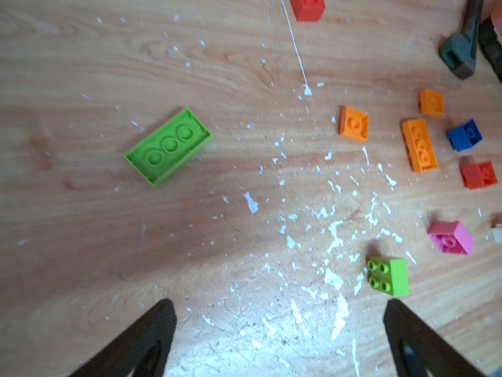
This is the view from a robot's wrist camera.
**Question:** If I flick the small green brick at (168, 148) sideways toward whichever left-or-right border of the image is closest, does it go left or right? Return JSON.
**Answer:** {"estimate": "left"}

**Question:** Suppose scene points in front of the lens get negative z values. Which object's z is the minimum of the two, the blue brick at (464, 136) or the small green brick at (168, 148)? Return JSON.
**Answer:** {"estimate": "the blue brick"}

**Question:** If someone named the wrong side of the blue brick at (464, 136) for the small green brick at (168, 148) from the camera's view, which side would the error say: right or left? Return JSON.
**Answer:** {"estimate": "right"}

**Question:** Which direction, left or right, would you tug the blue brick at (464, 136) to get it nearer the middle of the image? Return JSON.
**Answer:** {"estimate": "left"}

